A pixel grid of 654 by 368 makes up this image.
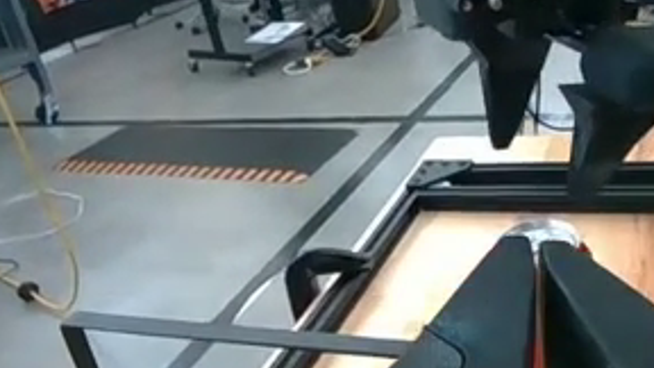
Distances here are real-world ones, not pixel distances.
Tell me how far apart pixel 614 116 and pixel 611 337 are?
0.28m

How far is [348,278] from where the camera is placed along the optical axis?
662 mm

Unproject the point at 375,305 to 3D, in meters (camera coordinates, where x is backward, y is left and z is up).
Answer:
(-0.640, -0.044, -0.103)

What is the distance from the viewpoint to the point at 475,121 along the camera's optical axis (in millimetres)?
3048

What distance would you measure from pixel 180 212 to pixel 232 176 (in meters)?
0.29

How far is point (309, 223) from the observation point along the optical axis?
2582 millimetres

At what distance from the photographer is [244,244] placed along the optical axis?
2561 millimetres

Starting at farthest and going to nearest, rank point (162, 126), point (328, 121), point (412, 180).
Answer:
point (162, 126), point (328, 121), point (412, 180)

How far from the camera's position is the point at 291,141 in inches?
129.18

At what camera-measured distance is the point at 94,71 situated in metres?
5.05

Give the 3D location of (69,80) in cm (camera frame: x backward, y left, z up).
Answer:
(-492.6, 157.0, 65.5)

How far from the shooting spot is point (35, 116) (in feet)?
14.27

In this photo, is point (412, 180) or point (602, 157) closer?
point (602, 157)

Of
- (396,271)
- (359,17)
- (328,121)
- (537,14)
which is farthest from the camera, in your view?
(359,17)

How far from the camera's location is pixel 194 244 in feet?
8.69

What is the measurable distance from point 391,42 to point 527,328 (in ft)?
14.42

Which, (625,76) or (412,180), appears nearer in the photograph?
(625,76)

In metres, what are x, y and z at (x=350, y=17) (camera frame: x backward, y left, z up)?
(-4.530, -0.157, 1.028)

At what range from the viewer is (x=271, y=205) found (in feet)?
9.11

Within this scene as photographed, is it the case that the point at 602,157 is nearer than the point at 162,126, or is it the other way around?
the point at 602,157

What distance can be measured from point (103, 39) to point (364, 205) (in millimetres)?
3725

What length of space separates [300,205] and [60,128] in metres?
1.94

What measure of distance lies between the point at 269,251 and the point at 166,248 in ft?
1.28
